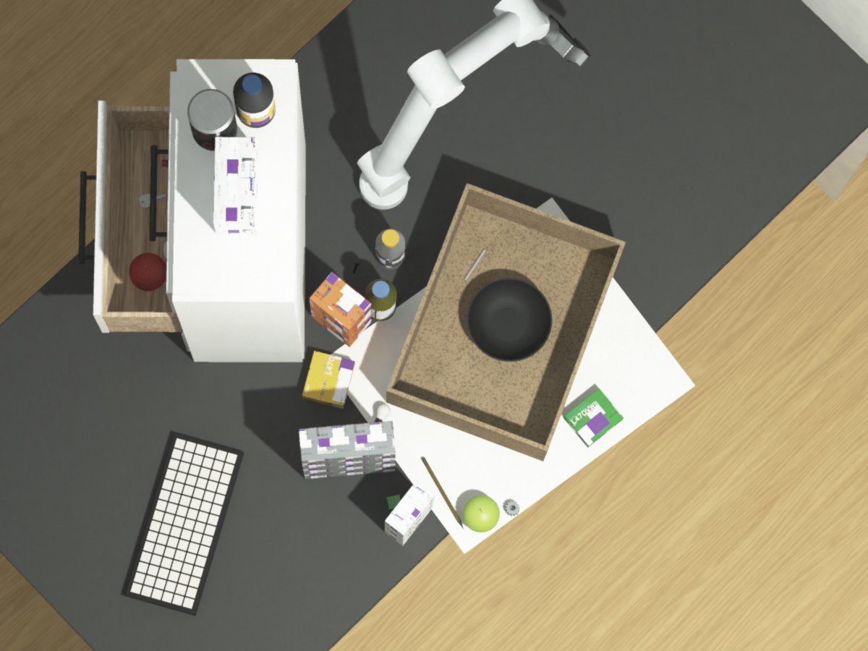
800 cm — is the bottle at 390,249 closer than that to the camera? Yes.
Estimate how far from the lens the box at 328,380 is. Looks like 469 cm.
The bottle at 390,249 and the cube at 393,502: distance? approx 45 cm
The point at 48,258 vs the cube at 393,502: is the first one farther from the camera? Yes.
